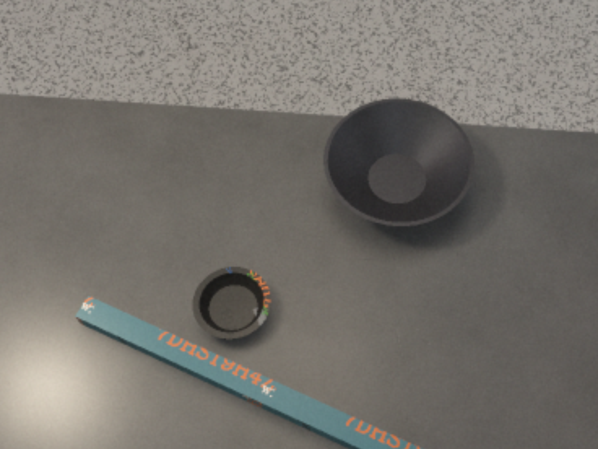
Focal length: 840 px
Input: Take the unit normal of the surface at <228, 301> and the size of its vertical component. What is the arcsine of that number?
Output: 90 deg.
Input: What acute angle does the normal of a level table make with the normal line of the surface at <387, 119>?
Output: 41 deg.
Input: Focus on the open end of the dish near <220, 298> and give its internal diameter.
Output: 4.2 cm.
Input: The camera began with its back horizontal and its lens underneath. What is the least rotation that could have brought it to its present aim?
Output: 29 deg.
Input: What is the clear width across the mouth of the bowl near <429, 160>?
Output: 9.8 cm.
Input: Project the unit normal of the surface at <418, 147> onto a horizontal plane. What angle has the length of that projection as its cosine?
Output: 51 deg.
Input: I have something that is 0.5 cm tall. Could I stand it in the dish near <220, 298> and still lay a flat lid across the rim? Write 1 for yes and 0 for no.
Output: 1
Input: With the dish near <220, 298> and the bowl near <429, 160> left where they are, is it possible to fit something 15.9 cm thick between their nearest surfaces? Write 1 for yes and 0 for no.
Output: 0
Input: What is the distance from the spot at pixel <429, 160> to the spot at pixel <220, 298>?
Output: 17.7 cm.
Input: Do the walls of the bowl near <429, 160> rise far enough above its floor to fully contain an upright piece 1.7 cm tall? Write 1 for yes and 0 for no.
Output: 1
